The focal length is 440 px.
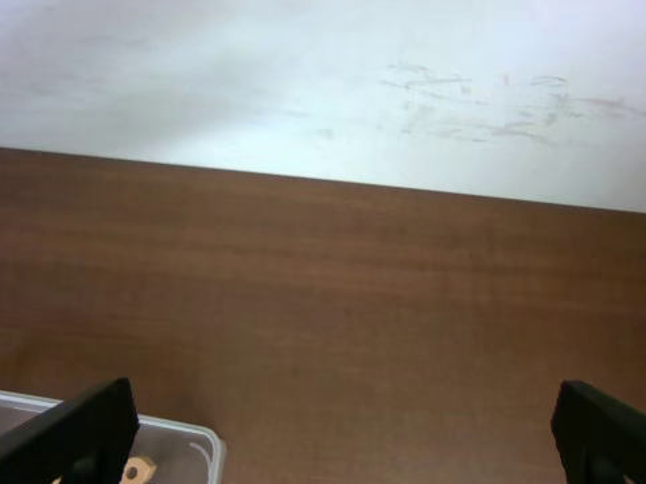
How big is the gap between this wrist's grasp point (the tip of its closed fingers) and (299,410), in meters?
0.403

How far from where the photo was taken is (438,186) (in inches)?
22.51

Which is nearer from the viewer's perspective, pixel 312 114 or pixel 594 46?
pixel 594 46

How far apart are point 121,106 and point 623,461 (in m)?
0.534

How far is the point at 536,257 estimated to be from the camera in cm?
54.8

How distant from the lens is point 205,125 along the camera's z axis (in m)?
0.505

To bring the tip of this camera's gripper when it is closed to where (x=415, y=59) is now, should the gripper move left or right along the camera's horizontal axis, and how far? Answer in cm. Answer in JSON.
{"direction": "right", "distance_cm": 7.9}

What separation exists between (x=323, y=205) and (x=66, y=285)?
32.1 centimetres

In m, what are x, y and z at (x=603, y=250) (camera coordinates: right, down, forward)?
(0.368, 0.011, 0.555)

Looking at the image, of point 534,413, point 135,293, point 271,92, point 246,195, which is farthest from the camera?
point 246,195

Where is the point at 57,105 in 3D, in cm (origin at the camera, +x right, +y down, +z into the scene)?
(-29.9, -15.4, 50.0)

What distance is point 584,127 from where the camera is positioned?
1.433ft

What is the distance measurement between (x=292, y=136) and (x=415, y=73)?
16.5 centimetres

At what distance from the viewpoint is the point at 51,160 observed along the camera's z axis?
23.11 inches

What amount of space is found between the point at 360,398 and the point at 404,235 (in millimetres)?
206

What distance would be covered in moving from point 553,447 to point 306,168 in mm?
430

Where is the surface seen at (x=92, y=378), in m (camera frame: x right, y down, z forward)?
(-0.248, 0.147, 0.478)

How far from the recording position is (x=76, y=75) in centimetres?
45.3

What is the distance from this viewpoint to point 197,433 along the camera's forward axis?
458 mm

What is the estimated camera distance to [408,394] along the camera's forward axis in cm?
47.8

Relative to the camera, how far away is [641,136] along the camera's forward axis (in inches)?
17.32

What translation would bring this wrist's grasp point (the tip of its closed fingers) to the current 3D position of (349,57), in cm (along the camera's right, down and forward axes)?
(2.1, -20.1, 29.6)

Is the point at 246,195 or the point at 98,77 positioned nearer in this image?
the point at 98,77

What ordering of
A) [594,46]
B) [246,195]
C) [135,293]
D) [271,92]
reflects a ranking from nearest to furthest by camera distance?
[594,46]
[271,92]
[135,293]
[246,195]

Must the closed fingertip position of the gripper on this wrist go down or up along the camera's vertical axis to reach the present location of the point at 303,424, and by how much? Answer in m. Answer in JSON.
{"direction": "down", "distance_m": 0.159}

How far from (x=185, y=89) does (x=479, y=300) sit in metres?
0.410

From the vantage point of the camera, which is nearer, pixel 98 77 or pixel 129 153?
pixel 98 77
